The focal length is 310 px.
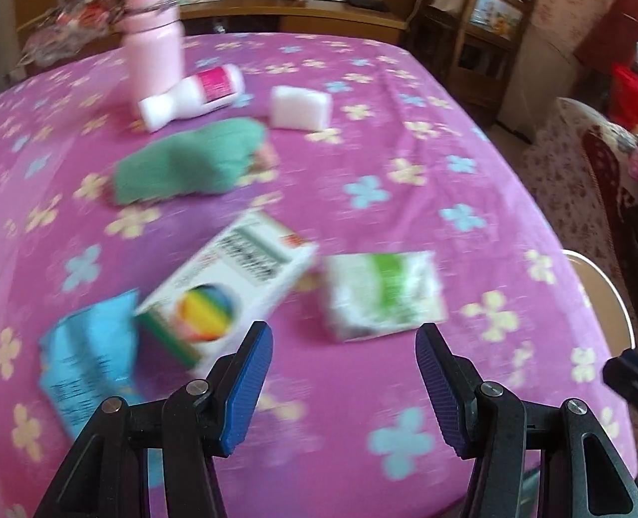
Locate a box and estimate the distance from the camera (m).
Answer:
(227, 293), 0.163 m

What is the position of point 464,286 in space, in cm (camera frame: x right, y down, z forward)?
(11.2, 2.2, 21.9)

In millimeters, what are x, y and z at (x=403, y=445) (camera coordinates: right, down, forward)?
(47, 109, 150)

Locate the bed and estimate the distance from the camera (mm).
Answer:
(397,210), 255 mm

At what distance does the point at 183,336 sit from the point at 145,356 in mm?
44

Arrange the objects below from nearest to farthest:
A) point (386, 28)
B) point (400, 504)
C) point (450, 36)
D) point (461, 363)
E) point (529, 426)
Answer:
point (529, 426), point (461, 363), point (400, 504), point (450, 36), point (386, 28)

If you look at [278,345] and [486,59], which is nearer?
[278,345]

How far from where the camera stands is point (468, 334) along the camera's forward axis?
195 mm

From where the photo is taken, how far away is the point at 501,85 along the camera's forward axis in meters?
1.118

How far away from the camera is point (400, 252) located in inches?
9.05

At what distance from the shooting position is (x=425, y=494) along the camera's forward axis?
5.18 inches

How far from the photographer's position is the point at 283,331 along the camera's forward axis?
0.601ft

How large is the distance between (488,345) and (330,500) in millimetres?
150

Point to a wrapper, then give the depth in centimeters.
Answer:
(384,293), 18.5 centimeters

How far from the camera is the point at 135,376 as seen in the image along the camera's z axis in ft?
0.498

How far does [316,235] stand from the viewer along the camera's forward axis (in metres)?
0.228

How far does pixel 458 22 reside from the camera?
917mm

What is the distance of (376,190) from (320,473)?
0.226m

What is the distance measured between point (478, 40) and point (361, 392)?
1512 mm
